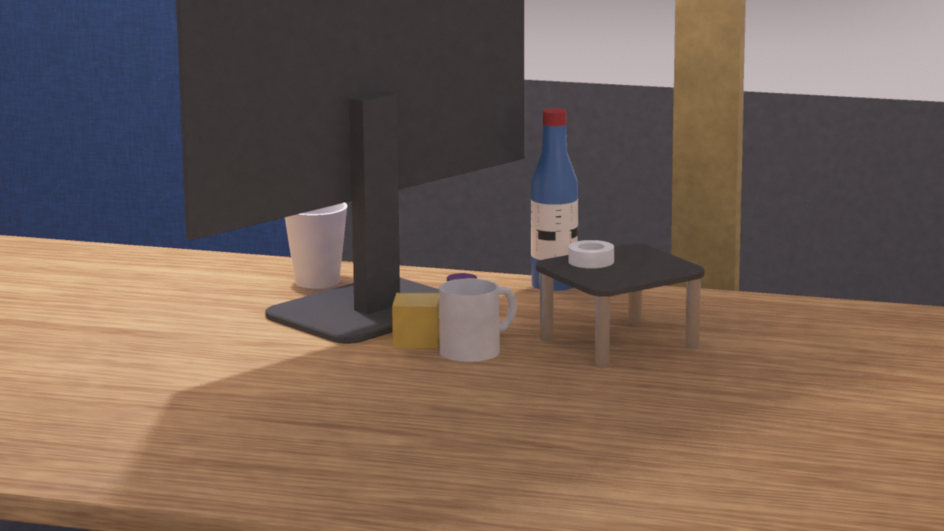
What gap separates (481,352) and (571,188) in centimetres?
33.3

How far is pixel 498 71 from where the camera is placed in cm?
311.8

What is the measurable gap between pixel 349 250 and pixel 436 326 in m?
2.974

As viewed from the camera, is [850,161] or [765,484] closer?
[765,484]

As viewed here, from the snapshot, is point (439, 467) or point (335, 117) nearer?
point (439, 467)

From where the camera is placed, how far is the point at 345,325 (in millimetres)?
2964

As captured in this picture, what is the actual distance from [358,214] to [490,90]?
0.879 feet

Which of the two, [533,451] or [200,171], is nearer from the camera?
[533,451]

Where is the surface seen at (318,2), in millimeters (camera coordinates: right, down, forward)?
(-182, -312, 2885)

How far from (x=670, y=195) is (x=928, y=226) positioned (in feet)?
2.274

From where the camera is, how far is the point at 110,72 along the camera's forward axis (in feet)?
15.779

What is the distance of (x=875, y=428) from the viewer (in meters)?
2.635

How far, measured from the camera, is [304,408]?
2709mm

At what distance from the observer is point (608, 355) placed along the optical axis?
2833mm

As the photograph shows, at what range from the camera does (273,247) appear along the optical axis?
189.54 inches

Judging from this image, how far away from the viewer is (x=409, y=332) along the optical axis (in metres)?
2.902

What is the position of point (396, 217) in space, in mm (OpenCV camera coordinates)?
(-94, -60, 3007)
